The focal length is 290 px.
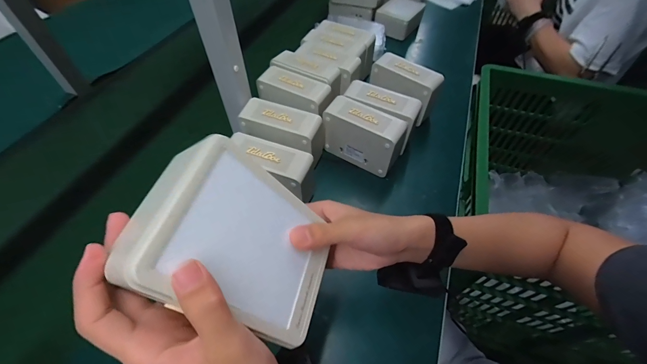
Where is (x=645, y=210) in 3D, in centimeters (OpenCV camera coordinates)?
(72.9, 6.5, 65.3)

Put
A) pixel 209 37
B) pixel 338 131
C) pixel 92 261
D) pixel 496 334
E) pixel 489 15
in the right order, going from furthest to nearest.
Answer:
1. pixel 489 15
2. pixel 496 334
3. pixel 338 131
4. pixel 209 37
5. pixel 92 261

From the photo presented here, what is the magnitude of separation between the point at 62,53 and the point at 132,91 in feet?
0.499

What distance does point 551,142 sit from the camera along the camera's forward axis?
2.396 feet

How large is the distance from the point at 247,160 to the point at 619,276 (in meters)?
0.309

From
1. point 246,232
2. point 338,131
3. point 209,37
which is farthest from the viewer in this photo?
point 338,131

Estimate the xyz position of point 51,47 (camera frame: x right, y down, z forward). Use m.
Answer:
(-0.554, -0.275, 0.588)

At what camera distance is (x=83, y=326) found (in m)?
0.155

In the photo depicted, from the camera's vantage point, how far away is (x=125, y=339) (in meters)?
0.159

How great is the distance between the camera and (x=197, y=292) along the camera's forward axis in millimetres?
153

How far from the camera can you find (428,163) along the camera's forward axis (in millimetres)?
581

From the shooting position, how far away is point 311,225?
0.231 m

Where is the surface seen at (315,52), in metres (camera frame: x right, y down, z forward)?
(-0.017, -0.266, 0.595)

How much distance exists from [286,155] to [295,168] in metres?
0.027

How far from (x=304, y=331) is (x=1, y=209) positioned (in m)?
0.706

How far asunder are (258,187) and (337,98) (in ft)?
1.147

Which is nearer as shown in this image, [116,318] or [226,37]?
[116,318]

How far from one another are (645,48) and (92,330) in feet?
4.036

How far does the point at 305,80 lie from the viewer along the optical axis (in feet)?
1.769

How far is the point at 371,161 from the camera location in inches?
20.69

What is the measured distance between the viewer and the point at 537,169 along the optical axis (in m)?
0.792

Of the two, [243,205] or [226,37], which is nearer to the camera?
[243,205]
